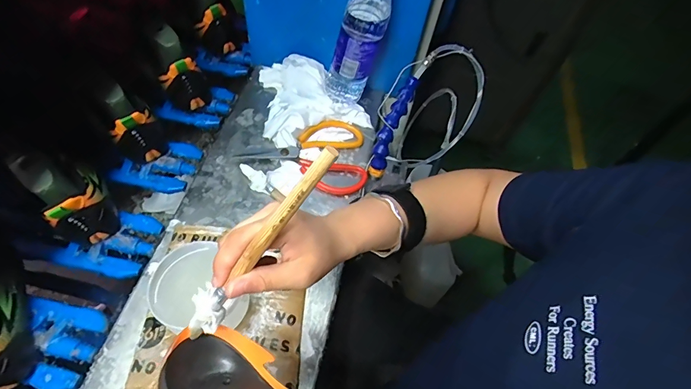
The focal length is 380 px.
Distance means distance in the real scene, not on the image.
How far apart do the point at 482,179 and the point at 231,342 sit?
292mm

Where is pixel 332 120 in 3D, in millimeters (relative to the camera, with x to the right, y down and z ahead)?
(-22, -119, 620)

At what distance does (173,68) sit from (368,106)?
32.6cm

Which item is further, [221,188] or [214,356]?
[221,188]

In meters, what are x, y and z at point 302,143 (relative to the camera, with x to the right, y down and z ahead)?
(-0.068, -0.079, 0.599)

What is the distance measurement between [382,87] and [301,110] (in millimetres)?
171

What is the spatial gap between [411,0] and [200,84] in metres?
0.366

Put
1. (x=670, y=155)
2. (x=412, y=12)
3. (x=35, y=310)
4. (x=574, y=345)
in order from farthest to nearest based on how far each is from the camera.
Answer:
(x=670, y=155)
(x=412, y=12)
(x=35, y=310)
(x=574, y=345)

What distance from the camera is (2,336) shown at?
0.392 meters

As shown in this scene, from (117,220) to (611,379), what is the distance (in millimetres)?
560

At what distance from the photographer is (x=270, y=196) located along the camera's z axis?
543mm

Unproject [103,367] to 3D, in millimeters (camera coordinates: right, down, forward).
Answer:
(-264, 189, 405)

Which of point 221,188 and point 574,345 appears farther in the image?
point 221,188

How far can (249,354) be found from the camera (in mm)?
308

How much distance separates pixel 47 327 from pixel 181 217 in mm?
204

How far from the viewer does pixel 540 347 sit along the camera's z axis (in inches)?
9.16

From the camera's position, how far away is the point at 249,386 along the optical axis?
291 millimetres

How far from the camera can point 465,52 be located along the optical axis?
1.904 ft

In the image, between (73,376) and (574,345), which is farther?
(73,376)

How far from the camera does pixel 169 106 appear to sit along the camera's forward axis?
26.46 inches

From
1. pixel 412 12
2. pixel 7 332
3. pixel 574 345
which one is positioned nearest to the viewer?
pixel 574 345

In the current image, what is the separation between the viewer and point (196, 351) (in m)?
0.297

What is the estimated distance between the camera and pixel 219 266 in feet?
0.863
